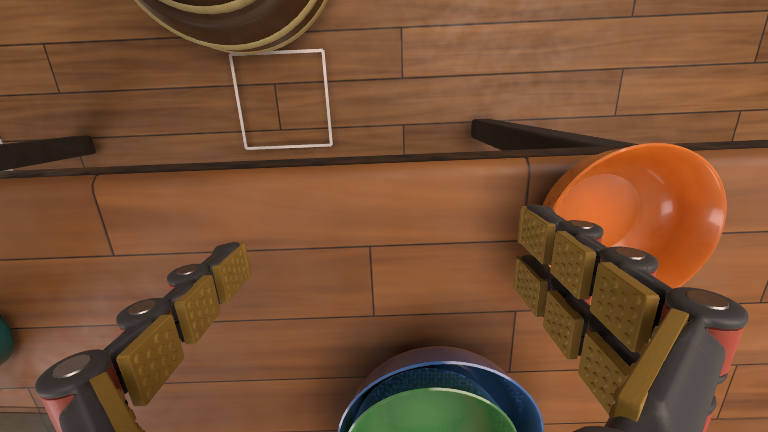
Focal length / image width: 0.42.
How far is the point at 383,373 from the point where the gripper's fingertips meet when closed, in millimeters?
111

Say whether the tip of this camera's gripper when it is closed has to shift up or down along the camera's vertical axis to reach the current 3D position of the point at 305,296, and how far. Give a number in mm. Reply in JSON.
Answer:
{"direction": "down", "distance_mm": 44}

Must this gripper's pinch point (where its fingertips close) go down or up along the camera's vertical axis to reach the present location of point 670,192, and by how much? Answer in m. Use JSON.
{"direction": "up", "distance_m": 0.033}

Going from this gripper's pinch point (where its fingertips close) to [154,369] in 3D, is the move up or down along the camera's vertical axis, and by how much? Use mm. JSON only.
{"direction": "down", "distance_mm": 27}

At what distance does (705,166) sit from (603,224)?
0.06 metres

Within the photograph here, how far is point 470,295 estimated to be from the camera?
0.852 ft

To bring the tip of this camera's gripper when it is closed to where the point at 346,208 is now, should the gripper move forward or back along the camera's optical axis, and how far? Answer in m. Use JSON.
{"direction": "forward", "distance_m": 0.069}

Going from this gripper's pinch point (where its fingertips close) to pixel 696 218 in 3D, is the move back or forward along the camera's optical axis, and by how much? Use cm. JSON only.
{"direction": "forward", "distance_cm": 4.0}

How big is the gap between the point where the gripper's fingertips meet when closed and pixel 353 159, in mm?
104

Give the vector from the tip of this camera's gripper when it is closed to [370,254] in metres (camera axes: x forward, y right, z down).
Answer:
(0.080, -0.009, 0.010)

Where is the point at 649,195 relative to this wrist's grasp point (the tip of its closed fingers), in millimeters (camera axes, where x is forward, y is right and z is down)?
(56, 177, -32)

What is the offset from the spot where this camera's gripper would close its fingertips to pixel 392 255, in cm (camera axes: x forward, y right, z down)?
(8.1, 0.7, 1.1)

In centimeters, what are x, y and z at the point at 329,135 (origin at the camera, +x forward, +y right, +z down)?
(101.3, -16.4, -24.2)

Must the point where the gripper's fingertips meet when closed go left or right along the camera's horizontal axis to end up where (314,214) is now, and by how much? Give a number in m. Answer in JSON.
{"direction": "left", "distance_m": 0.048}

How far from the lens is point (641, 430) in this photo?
57mm

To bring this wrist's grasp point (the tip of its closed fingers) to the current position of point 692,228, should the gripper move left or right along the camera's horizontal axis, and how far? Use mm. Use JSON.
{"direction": "right", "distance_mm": 193}

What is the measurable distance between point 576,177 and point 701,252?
0.323ft

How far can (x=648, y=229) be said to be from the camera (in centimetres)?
23.0

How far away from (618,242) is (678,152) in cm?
7.5

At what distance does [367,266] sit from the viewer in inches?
9.90
